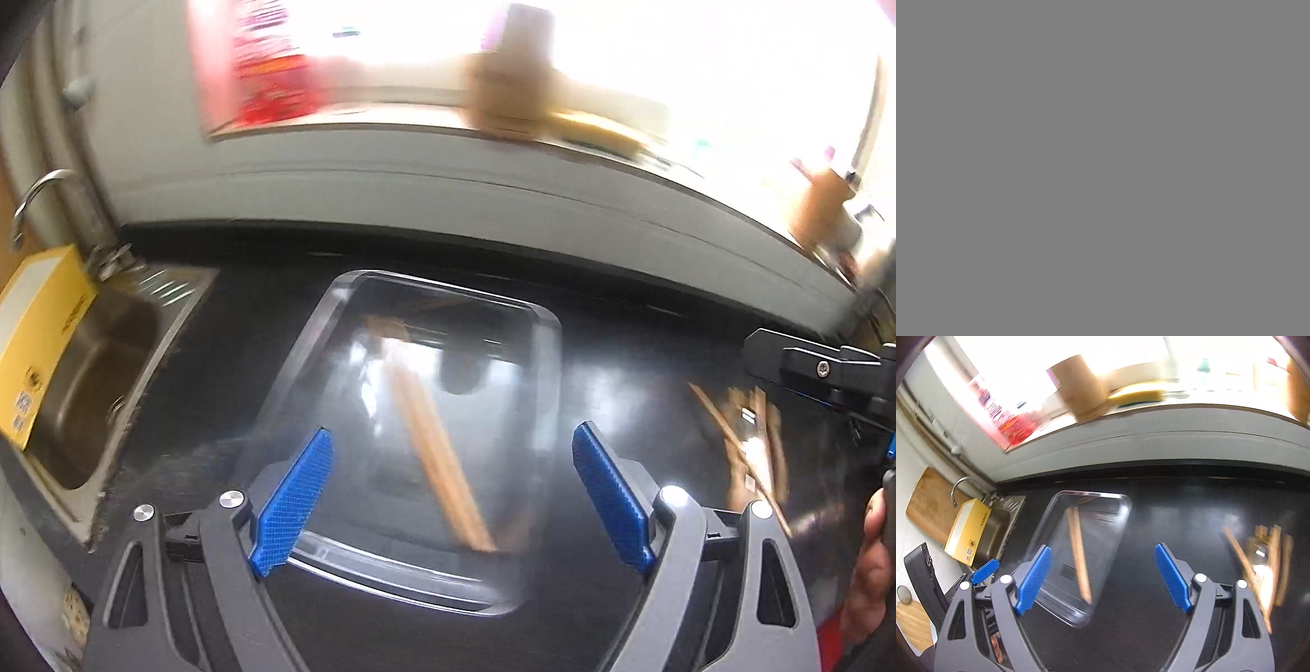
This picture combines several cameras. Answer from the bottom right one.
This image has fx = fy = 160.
<question>How far is the utensil @ (1077, 555) located from the brown cup @ (1080, 387)? Use a full sentence.</question>
<answer>The direct distance between the utensil @ (1077, 555) and the brown cup @ (1080, 387) works out to 334 millimetres.</answer>
<question>How far off is the tray @ (1123, 501) from whoever took this picture? Use a full sentence.</question>
<answer>The z-distance from the camera to the tray @ (1123, 501) is 310 millimetres.</answer>
<question>What's the distance to the red packet @ (999, 411) from the camera position? Use a full sentence.</question>
<answer>Looking through the camera, the red packet @ (999, 411) is about 315 millimetres away.</answer>
<question>Is the sponge @ (1138, 395) nearer to the point the photo was taken from than the utensil @ (1077, 555)?</question>
<answer>yes</answer>
<question>Relative to the camera, is point (1062, 408) nearer than the brown cup @ (1080, 387)?</question>
<answer>no</answer>
<question>Between point (996, 538) and point (1189, 598), which is further from where the shot was taken? Use a full sentence.</question>
<answer>Between point (996, 538) and point (1189, 598), the one that lies farther from the camera is point (996, 538).</answer>
<question>How far from the camera would you say point (1087, 551) is? Use a full sentence.</question>
<answer>Seen from the camera, point (1087, 551) lies at a depth of 330 millimetres.</answer>
